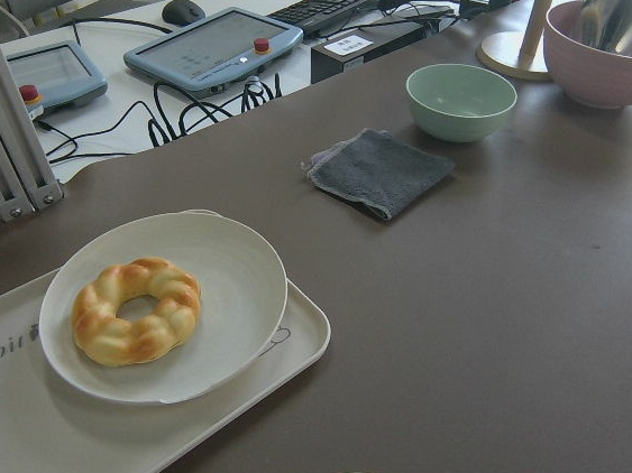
Question: What's the depth to the surface at x=419, y=131 in centimetres? Roughly is fine.
Answer: 67

Question: Give the depth of the surface at x=158, y=185 relative to the camera. (in centimetres) Roughly is fine.
Answer: 58

Question: Assess if the surface at x=386, y=200 is at a larger distance from the camera than the surface at x=460, y=382. Yes or no?
Answer: yes

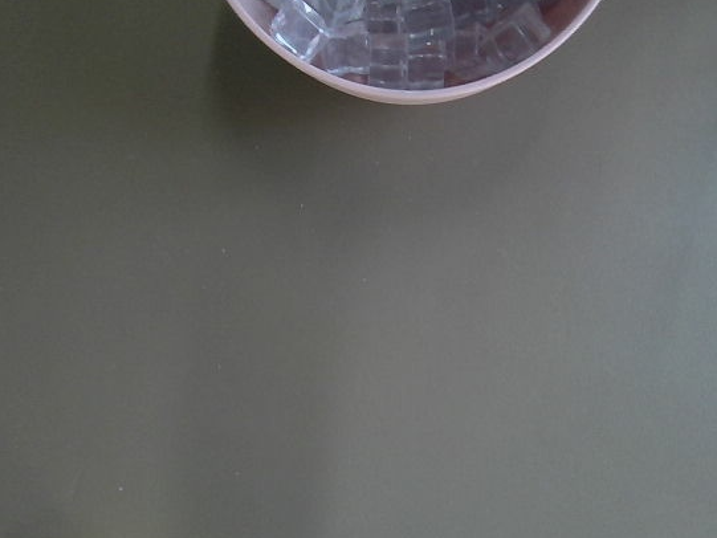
Question: What's the depth to the surface at x=500, y=171 in centimetres? Roughly is fine.
Answer: 37

Question: Give the depth of the surface at x=655, y=187 relative to the camera. (in centimetres) Roughly is fine.
Answer: 36

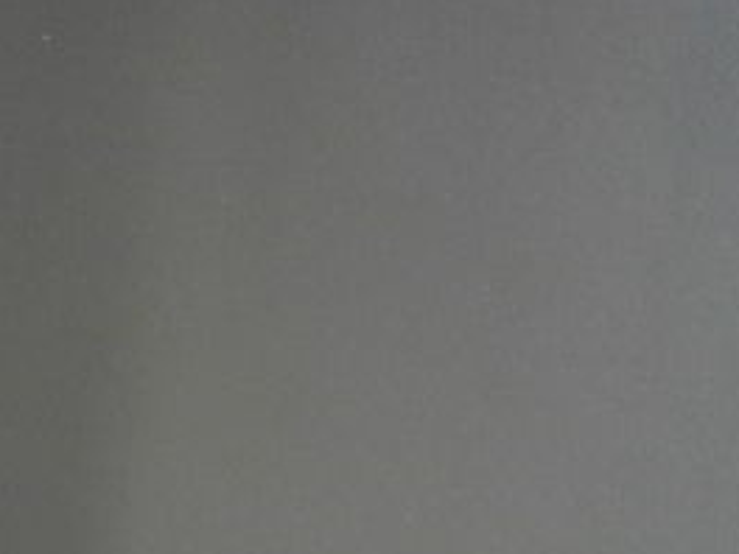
Question: What's the depth to the surface at x=79, y=219 in centimetres? Roughly is fine.
Answer: 33

Question: Give the depth of the surface at x=351, y=477 relative to the camera. (in centimetres) Roughly is fine.
Answer: 33

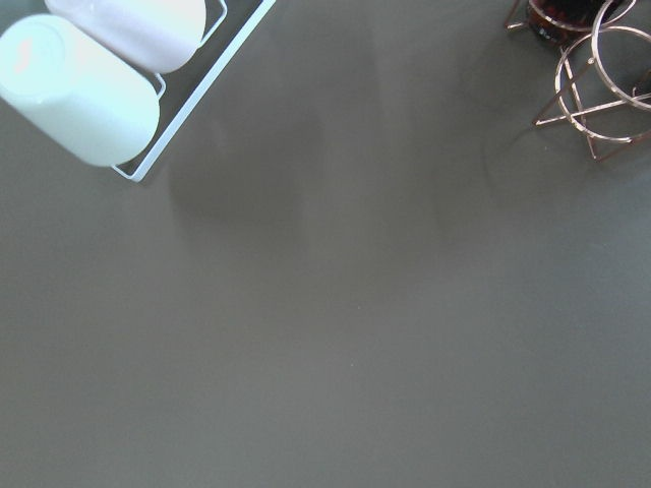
Question: What's the depth to the surface at x=149, y=268 in centimetres? Roughly is fine.
Answer: 42

Question: Give the depth of the surface at x=91, y=330 relative to the camera. (in centimetres) Roughly is fine.
Answer: 42

